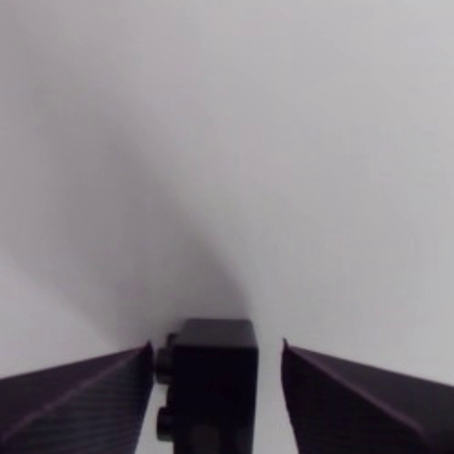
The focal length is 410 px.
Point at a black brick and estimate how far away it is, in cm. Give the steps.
Pixel: (212, 396)
Edges: (166, 393), (256, 393)
Span in pixels = 256 − 166 = 90 px
Real span ≈ 2.1 cm
Depth = focal length × real span / span in pixels = 410 × 2.1 / 90 = 9.6 cm
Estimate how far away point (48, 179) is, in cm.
12.2
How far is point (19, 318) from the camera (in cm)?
12.3
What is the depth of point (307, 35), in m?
0.119
